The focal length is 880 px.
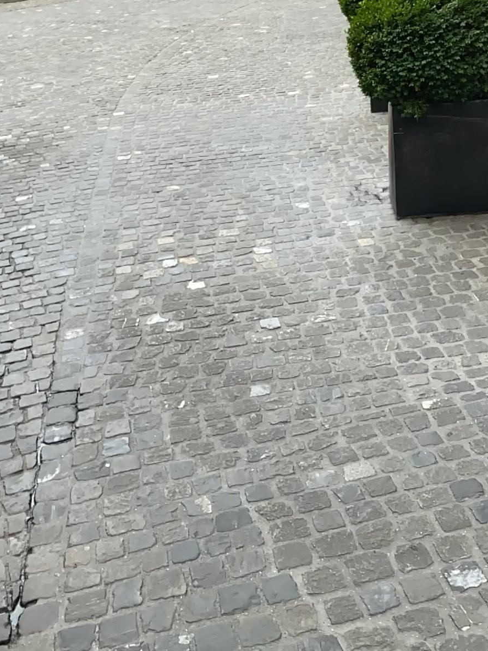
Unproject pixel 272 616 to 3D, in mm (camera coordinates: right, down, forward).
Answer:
(70, 691, 2137)

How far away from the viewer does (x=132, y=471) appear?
276 cm

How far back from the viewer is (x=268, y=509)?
2511 mm

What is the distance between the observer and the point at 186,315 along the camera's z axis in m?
3.76

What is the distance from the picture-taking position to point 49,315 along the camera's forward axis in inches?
154

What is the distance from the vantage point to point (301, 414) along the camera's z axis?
9.64ft

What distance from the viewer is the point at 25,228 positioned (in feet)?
16.2

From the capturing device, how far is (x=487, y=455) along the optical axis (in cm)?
259

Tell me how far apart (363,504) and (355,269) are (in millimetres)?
1680

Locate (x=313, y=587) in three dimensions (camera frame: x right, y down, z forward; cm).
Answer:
(17, 64, 220)

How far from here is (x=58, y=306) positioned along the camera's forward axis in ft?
13.1

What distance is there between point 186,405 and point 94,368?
1.66ft

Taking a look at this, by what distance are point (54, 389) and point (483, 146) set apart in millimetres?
2432

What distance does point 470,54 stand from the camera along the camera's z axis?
13.2ft

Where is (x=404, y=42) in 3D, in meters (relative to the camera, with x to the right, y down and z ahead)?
(0.76, -1.33, 4.05)

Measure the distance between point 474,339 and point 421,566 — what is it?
4.03ft
